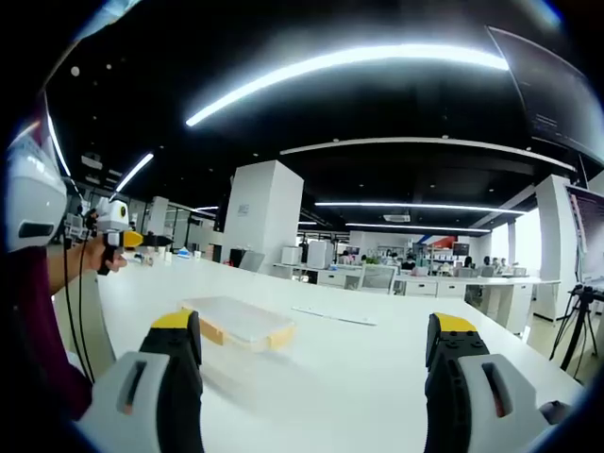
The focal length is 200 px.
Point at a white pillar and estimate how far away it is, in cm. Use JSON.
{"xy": [262, 212], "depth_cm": 339.4}
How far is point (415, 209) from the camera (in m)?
5.104
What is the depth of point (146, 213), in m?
5.054
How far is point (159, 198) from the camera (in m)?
5.209
